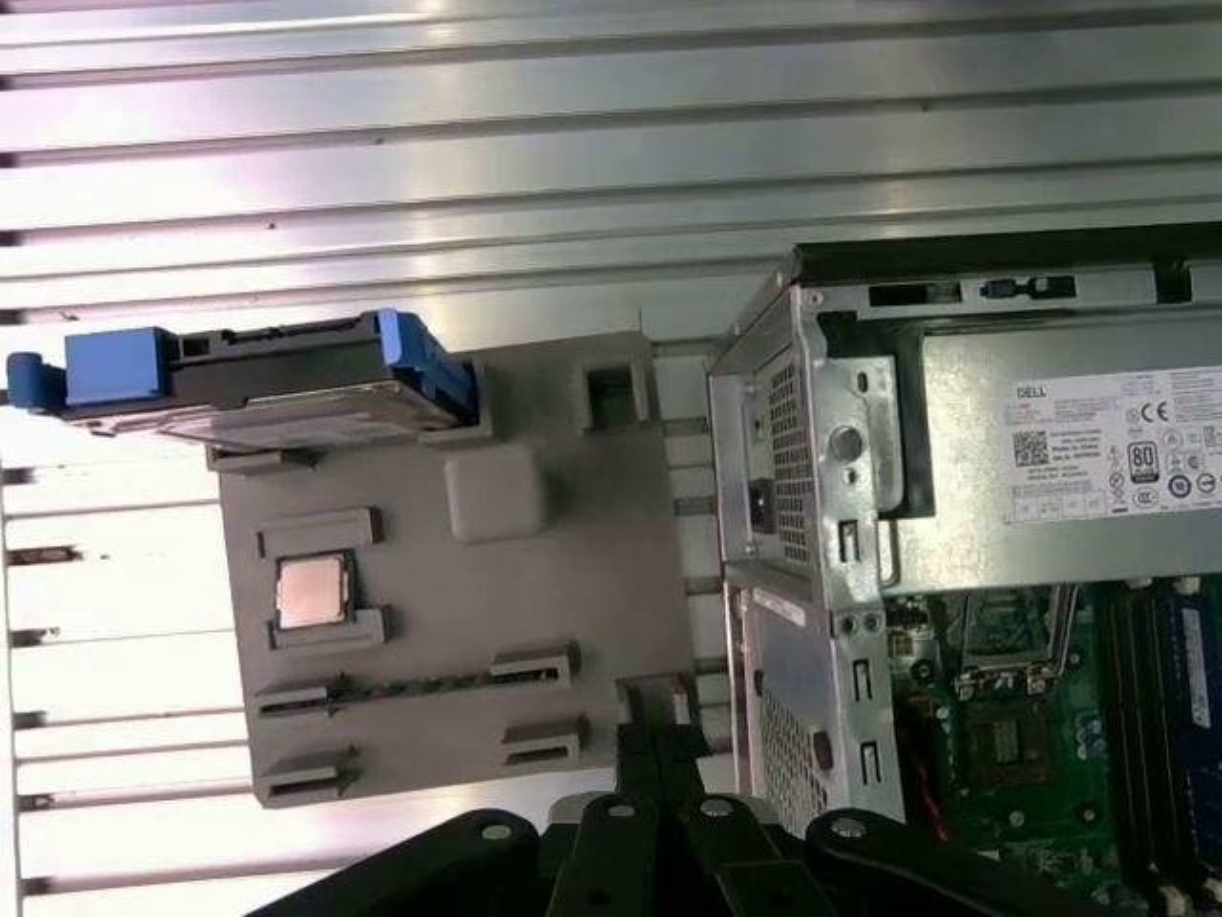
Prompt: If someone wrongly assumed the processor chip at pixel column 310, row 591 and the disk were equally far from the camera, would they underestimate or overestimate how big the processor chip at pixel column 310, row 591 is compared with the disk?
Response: Underestimate

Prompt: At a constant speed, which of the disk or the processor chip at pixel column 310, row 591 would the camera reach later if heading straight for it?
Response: The processor chip

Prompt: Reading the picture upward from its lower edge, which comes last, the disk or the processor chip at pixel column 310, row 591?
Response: The disk

